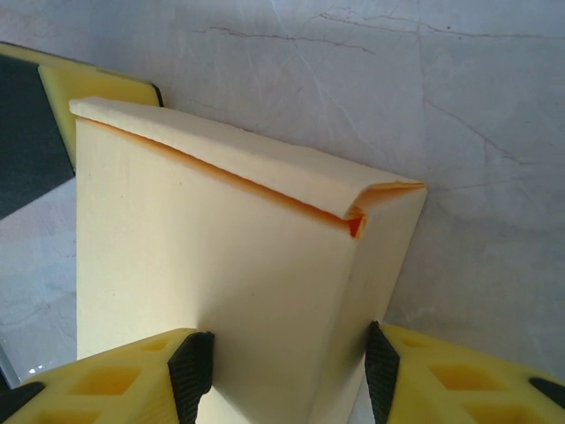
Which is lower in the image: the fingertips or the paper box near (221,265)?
the fingertips
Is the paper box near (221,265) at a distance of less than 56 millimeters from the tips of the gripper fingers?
yes
